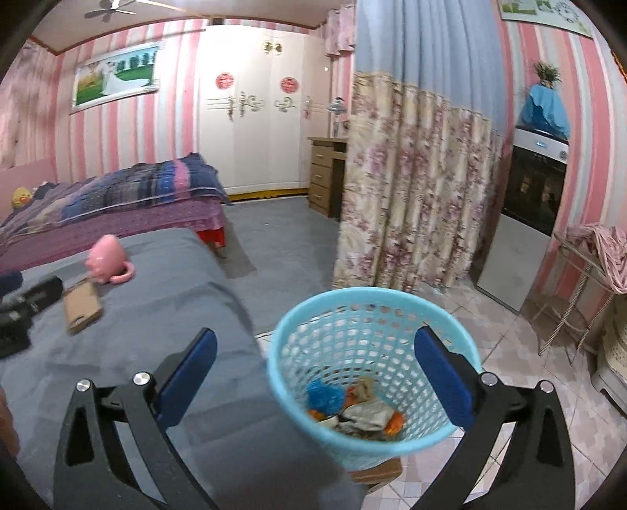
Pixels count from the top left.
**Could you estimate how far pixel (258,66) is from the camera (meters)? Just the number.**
2.02

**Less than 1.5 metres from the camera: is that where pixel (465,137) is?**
yes

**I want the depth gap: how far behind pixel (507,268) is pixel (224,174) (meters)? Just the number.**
1.37

